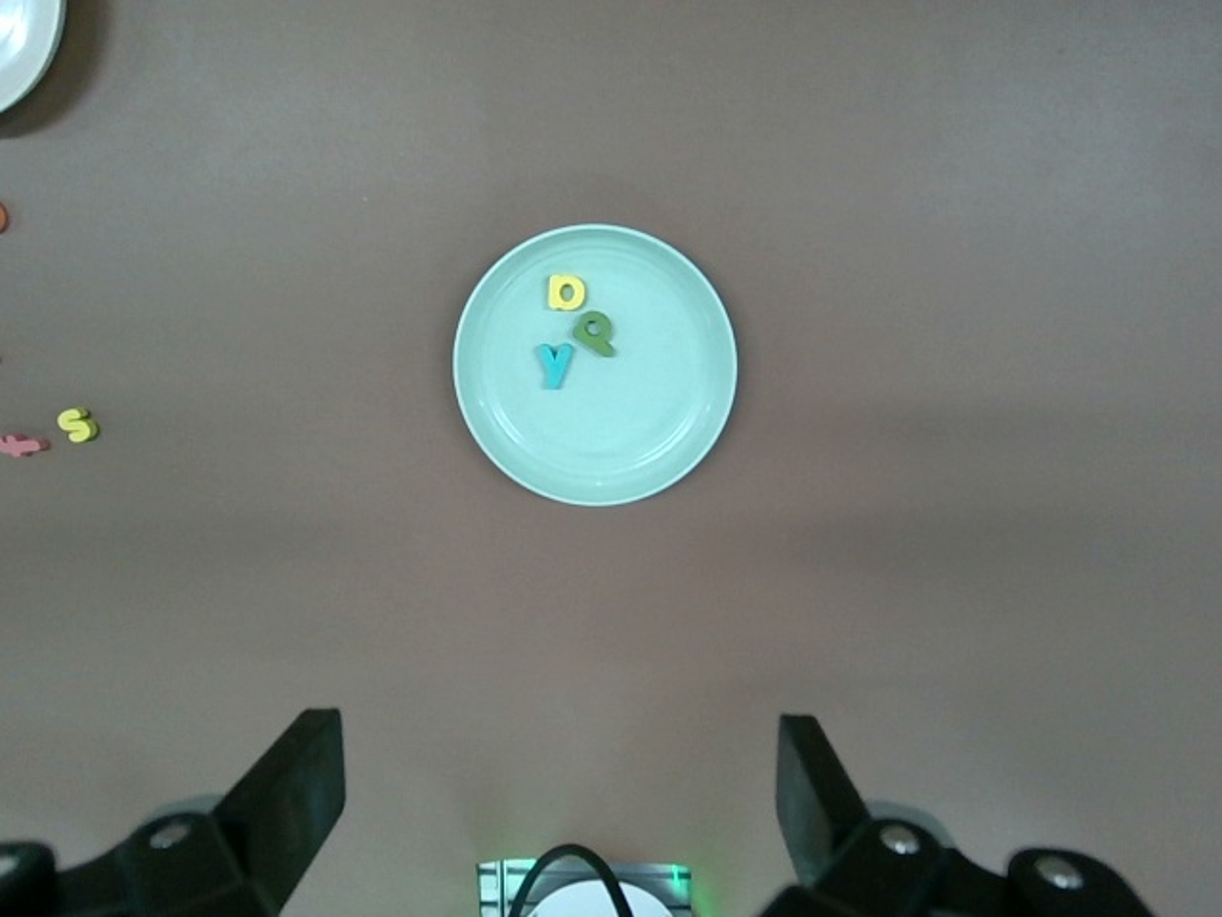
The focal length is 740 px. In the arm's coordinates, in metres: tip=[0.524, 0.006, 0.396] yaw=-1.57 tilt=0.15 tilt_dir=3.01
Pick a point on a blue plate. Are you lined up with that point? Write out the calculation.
Blue plate: at (587, 428)
Spot straight below the gripper: (605, 399)
Offset right in the image ~ -0.014 m
Offset up in the image ~ -0.022 m
Image right, in the arm's axes = (cos(yaw), sin(yaw)) = (cos(-1.57), sin(-1.57)) = (0.001, -1.000)
Image up, in the arm's axes = (-sin(yaw), cos(yaw)) = (1.000, 0.001)
Move = offset right * image right + offset up * image up = -0.014 * (0.001, -1.000) + (-0.022) * (1.000, 0.001) = (-0.022, 0.014) m
Target = tip + move = (0.524, 0.006) + (-0.022, 0.014) = (0.502, 0.020) m
Length of the move = sqrt((-0.022)**2 + 0.014**2) = 0.026 m
Lined up (within 0.02 m)? 0.026 >= 0.02, so no
